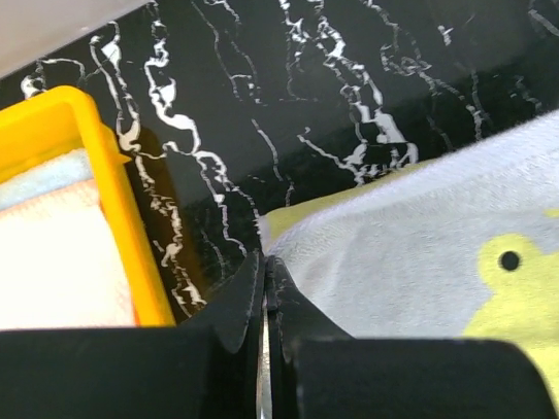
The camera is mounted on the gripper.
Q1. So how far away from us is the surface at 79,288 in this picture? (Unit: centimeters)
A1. approx. 29.7 cm

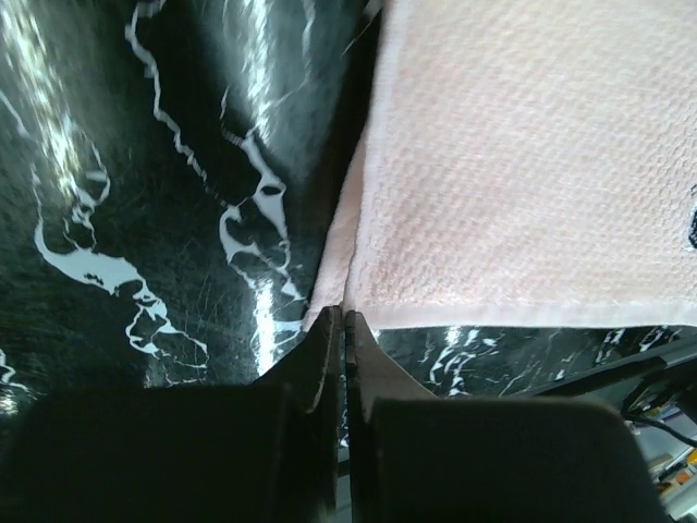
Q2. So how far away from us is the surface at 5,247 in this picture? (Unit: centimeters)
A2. approx. 12.7 cm

